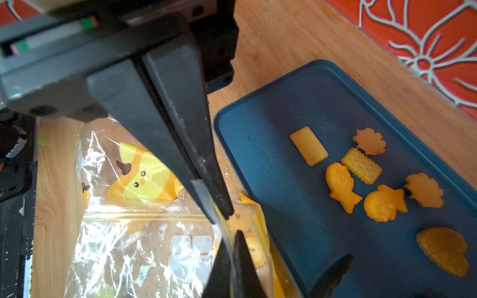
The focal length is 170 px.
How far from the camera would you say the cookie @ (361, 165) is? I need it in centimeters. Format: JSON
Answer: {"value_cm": 24.8}
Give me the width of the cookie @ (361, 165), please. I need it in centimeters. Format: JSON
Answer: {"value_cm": 3.2}
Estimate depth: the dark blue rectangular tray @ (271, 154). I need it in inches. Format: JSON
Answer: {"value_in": 10.8}
